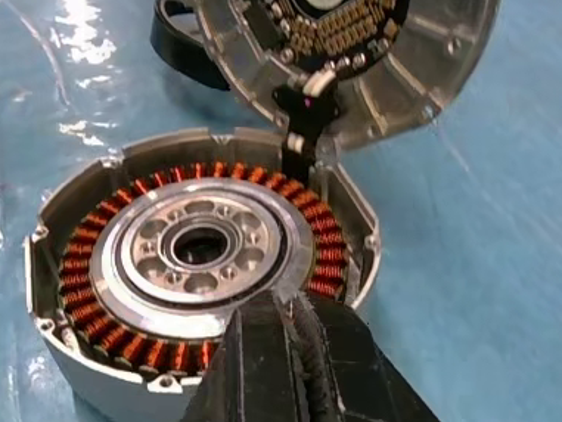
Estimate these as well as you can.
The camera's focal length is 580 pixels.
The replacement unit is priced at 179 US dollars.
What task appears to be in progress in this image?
Motor assembly or disassembly.
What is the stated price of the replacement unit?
The stated price of the replacement unit is 179 US dollars.
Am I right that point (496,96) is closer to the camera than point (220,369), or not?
No
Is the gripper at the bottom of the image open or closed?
It appears closed.
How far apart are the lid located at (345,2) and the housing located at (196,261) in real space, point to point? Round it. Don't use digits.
Eight centimetres
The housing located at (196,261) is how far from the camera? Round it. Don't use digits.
Sixteen centimetres
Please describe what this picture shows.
The picture shows black gripper fingers in front of an opened round metal device with copper windings, whose cover holds a circuit board, on a glossy blue surface.
